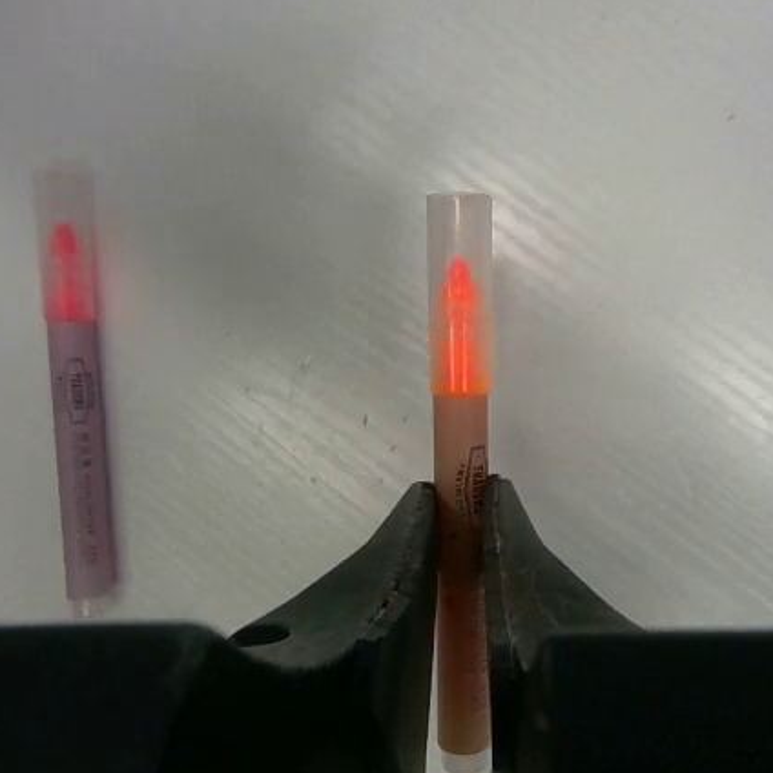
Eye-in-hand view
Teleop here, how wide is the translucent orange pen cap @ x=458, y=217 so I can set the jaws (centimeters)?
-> 1.2 cm
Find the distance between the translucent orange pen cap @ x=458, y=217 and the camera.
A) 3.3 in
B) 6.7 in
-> B)
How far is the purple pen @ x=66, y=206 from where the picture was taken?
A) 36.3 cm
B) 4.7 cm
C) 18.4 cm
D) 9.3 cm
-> C)
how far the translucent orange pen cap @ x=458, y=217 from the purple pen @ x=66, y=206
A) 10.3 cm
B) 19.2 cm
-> A)
